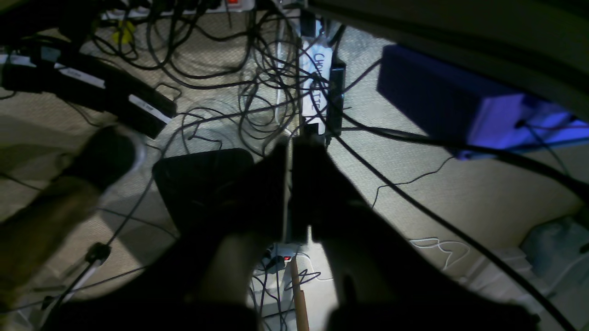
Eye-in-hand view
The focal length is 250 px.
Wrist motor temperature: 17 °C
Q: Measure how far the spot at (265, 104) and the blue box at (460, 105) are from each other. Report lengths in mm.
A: 608mm
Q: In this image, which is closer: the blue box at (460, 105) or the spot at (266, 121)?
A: the blue box at (460, 105)
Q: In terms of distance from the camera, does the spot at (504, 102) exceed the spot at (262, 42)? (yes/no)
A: no
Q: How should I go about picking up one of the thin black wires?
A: Grip it gently and work it free of the tangle slowly, without yanking it.
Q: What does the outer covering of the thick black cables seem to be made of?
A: It looks like a flexible plastic or rubber coating.
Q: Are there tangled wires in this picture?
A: Yes, there are.
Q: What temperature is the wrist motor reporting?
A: The wrist motor is reporting 17 °C.
